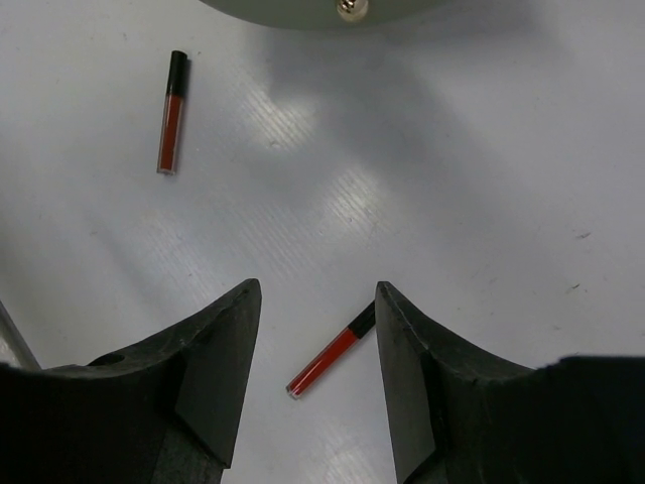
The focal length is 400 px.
Could you check if the spot at x=189, y=314 is closer to the camera than 0.2 m?
Answer:
no
Can you measure the spot at x=583, y=243 to the spot at x=278, y=88?
Answer:
Close to 0.252 m.
Can you see whether the spot at x=235, y=384 or the spot at x=26, y=247 is farther from the camera?
Answer:
The spot at x=26, y=247, by depth.
What's the distance to the spot at x=490, y=15 from the camera position?
Answer:
Estimated at 0.291 m.
How far does the spot at x=278, y=88 lie from the point of view of this shot?
Answer:
It's about 0.318 m away.
Need depth of the spot at x=190, y=30 from the camera.
Answer:
It's about 0.338 m away.
If I'm looking through this camera, how far away is the spot at x=583, y=243?
Answer:
Somewhere near 0.266 m.
Checking: how far is the spot at x=490, y=15 from the spot at x=190, y=30?
Answer:
Looks like 0.244 m.
